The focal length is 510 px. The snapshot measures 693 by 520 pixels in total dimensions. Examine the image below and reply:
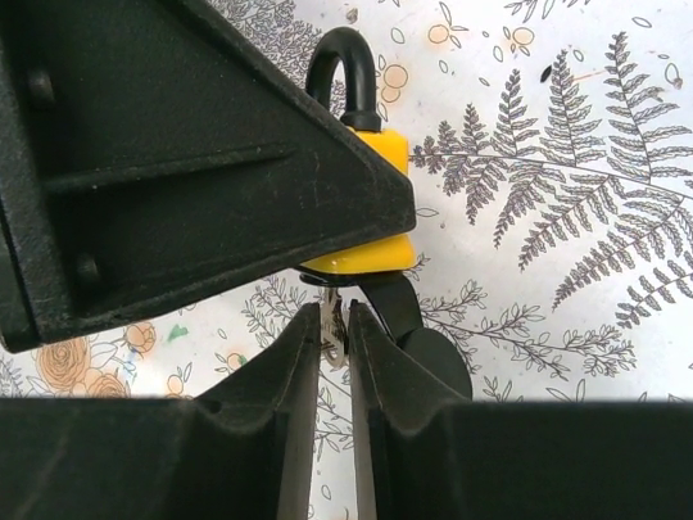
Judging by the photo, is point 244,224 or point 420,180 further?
point 420,180

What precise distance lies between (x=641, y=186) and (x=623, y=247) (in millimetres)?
22

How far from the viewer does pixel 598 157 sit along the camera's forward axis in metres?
0.182

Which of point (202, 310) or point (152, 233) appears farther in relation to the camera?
point (202, 310)

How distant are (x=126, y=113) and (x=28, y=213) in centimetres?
2.6

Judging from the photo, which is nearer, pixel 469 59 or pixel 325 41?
pixel 325 41

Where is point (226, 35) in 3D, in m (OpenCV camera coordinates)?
(-0.021, -0.040, 0.089)

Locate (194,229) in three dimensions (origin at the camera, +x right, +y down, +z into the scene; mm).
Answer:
(-29, -6, 96)

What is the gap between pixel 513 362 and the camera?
7.42 inches

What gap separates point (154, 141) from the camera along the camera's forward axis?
3.52 inches

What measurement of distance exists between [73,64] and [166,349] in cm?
18.9

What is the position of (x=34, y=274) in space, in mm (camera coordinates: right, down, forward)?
(-45, 2, 71)

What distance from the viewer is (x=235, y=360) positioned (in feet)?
0.764

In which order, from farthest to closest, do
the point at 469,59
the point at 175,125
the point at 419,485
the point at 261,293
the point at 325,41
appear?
the point at 261,293
the point at 469,59
the point at 325,41
the point at 175,125
the point at 419,485

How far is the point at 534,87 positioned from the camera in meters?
0.191

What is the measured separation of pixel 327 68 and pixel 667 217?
12.7 cm

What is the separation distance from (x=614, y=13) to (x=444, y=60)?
63 mm

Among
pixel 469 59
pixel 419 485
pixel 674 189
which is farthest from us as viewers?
pixel 469 59

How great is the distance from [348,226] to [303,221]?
11 millimetres

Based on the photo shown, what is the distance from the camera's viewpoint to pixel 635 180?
0.177m

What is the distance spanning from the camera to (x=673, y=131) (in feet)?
0.569

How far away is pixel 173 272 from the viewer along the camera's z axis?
9.4 centimetres

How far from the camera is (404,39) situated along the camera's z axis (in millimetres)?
212
